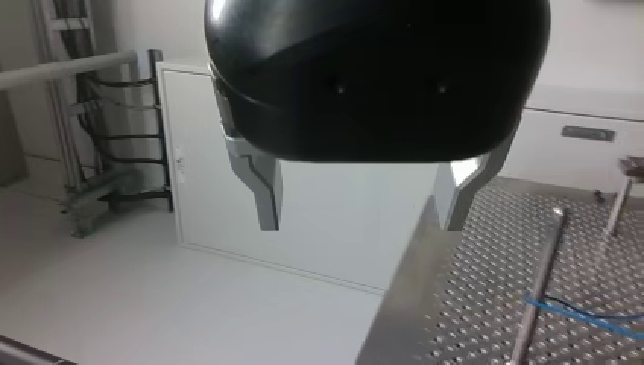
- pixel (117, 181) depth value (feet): 7
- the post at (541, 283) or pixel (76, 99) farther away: pixel (76, 99)
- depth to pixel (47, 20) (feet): 5
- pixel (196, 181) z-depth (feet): 5
